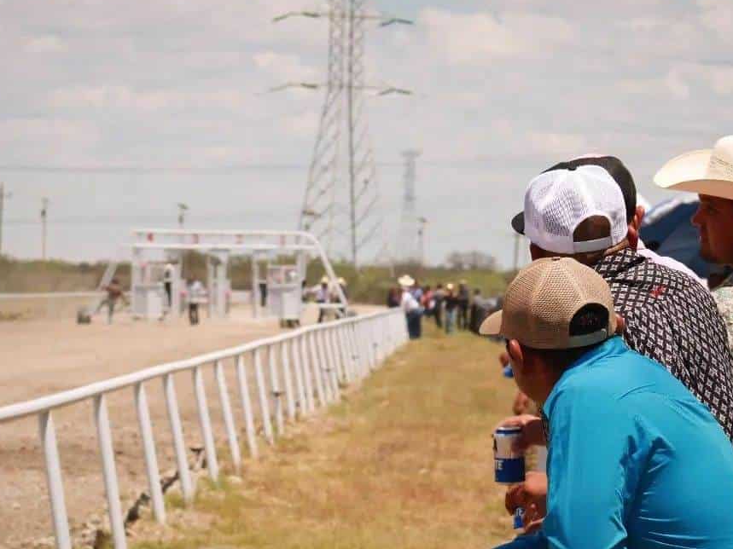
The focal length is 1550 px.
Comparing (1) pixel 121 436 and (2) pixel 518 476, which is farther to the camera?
(1) pixel 121 436

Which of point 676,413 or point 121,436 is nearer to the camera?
point 676,413

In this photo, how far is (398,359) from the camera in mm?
33933

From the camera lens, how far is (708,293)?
386cm

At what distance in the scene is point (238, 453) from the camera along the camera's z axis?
12.1 m

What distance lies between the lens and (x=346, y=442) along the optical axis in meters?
15.0

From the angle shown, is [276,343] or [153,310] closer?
[276,343]

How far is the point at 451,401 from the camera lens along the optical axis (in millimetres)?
19918

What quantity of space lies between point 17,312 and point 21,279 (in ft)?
90.0

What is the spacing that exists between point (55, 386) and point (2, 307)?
29.7 meters

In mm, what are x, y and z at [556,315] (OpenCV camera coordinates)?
(382, 83, 3105)

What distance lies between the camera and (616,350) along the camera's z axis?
10.1ft

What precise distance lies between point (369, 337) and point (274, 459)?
52.7 feet

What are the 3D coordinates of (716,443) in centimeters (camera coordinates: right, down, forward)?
(67, 32, 295)

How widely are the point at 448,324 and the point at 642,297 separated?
52764mm

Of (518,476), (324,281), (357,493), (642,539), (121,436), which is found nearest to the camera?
(642,539)

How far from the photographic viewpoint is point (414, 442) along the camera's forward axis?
14793 mm

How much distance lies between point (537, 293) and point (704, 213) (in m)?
1.58

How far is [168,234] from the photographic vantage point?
2010 inches

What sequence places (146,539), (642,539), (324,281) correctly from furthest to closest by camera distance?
(324,281)
(146,539)
(642,539)

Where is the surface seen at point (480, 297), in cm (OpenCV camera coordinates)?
(526, 108, 7137)

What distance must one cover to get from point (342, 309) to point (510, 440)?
132 feet

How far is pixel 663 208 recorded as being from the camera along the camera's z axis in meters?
10.6
